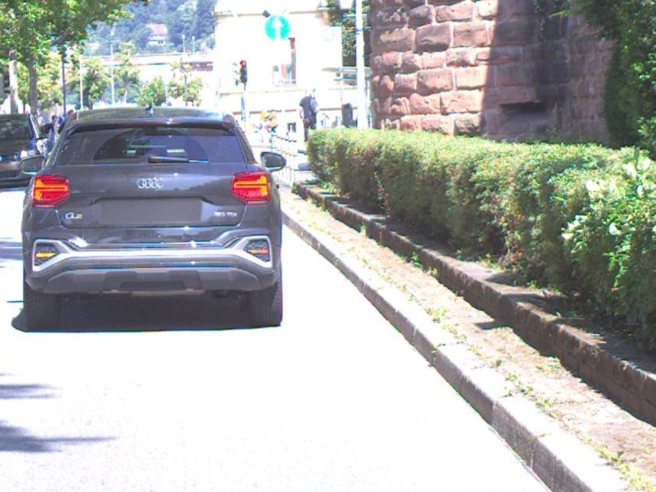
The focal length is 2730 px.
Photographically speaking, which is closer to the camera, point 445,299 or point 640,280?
point 640,280

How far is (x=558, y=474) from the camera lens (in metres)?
11.2

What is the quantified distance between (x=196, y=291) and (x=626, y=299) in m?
4.54

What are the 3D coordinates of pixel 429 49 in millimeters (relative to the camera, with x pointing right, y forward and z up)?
(1950, 52529, 3747)

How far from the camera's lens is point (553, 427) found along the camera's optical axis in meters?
11.7

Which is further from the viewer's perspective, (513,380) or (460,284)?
(460,284)

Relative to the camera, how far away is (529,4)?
2004 inches

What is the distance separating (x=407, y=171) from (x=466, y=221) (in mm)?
6679

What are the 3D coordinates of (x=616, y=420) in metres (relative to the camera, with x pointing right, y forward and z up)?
(1.23, 11.82, -0.74)

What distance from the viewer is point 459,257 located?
20977mm

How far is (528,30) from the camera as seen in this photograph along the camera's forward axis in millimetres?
50974

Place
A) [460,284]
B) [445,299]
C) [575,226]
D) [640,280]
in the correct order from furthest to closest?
[460,284], [445,299], [575,226], [640,280]

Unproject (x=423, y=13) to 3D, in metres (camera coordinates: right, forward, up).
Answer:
(1.84, 52.68, 4.45)

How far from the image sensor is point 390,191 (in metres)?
31.4

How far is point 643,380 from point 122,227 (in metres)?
6.13

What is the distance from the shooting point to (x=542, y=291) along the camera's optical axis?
16.9 m

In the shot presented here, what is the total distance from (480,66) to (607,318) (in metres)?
36.9

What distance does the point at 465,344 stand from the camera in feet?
51.3

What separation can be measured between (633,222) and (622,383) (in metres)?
0.99

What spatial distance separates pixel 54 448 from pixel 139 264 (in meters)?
5.52

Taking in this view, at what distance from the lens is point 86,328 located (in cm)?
1864

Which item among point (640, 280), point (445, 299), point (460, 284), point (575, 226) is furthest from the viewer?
point (460, 284)

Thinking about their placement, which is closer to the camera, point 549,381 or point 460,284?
point 549,381
